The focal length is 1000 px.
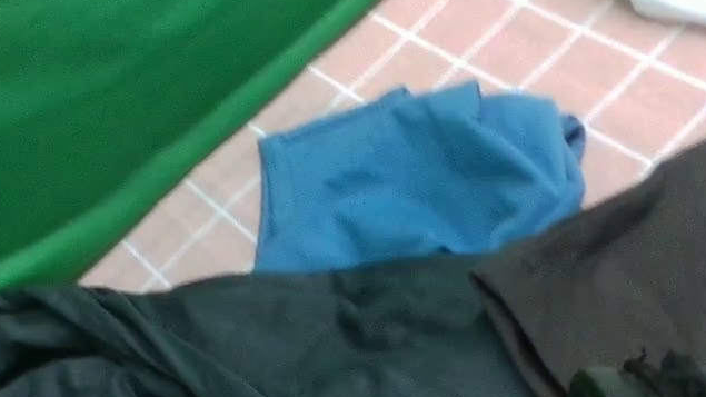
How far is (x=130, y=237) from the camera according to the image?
21.29 inches

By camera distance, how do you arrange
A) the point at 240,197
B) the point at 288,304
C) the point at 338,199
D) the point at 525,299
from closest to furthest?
the point at 525,299 < the point at 288,304 < the point at 338,199 < the point at 240,197

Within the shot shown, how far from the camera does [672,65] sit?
49.5cm

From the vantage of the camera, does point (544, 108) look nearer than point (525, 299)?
No

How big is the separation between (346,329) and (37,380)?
0.510 ft

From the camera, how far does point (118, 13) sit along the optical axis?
47.8 cm

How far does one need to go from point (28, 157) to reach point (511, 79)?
0.247 m

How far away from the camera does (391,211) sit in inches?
18.36

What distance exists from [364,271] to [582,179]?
3.98 inches

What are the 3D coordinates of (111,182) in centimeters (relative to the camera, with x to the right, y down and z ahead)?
(-12.8, -0.8, 52.7)

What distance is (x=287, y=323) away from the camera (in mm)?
433

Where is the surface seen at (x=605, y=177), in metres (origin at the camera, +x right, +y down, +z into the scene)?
(0.115, -0.010, 0.473)

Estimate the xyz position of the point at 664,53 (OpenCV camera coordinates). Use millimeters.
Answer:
(150, -70, 501)

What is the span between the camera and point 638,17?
0.518 metres

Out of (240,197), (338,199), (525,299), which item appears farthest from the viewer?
(240,197)

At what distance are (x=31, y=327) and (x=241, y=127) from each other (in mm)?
159

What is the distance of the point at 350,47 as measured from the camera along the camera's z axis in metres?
0.570

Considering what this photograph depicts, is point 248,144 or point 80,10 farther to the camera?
point 248,144

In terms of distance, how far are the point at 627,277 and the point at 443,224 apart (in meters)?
0.090

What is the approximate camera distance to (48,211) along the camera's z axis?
20.02 inches

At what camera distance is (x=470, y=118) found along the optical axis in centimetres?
45.7

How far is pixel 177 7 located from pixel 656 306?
0.878 ft

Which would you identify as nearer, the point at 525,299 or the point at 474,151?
the point at 525,299
